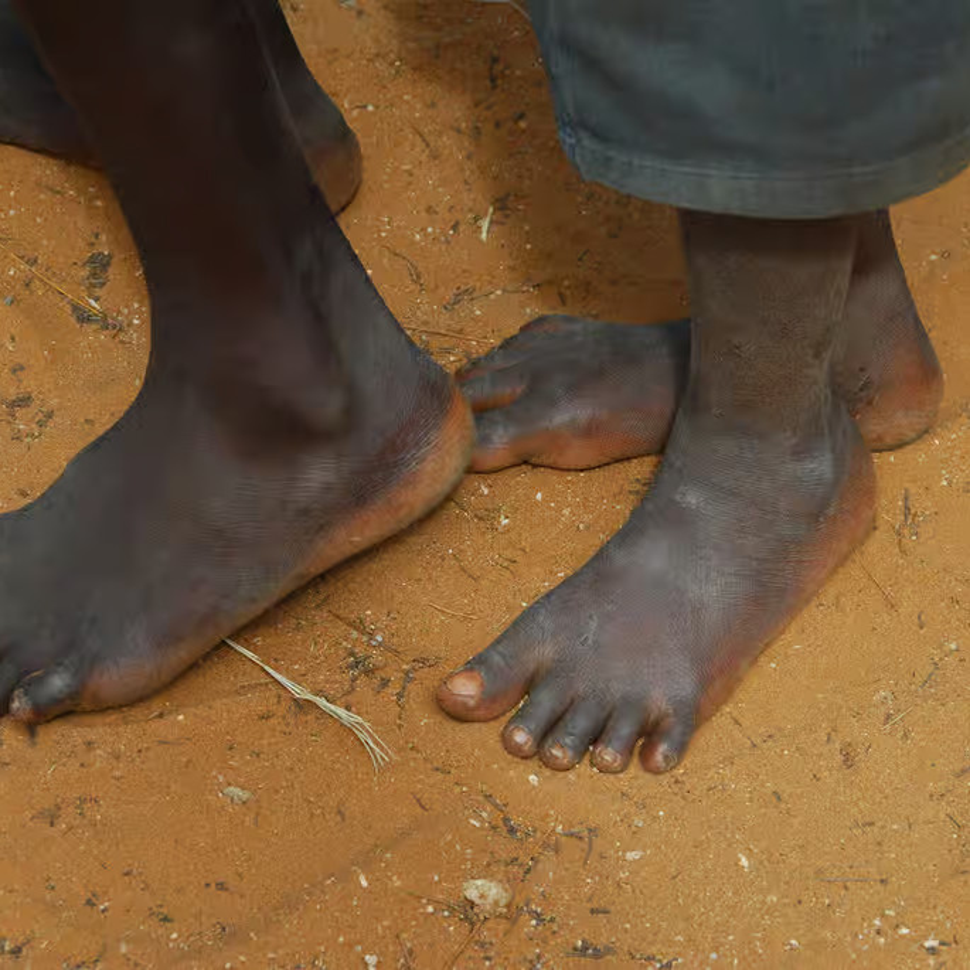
Tell me how long the thin stick at (329, 708) is, end to end. Tell me briefly.

I'd say 3.5 inches.

